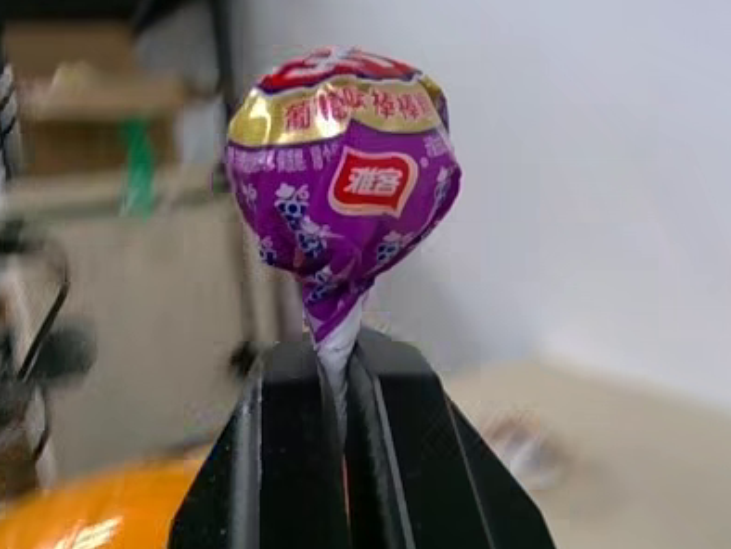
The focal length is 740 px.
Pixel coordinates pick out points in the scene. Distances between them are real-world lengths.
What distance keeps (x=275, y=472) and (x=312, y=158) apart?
3.6 cm

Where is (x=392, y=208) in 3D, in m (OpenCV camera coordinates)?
(0.003, -0.008, 0.086)

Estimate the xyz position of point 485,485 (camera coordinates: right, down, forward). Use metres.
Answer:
(0.011, 0.019, 0.068)

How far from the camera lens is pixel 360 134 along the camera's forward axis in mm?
85

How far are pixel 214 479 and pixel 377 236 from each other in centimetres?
3.4

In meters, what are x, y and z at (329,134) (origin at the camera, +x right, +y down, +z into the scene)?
(-0.004, -0.016, 0.084)

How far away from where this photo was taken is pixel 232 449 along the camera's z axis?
7.2 cm

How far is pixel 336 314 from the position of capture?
8.9 centimetres

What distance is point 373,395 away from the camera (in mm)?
80

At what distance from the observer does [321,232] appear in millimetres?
85

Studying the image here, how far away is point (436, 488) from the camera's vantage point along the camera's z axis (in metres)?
0.066

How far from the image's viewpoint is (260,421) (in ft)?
0.244

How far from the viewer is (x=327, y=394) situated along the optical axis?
0.275ft

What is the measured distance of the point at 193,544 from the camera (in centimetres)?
6.2
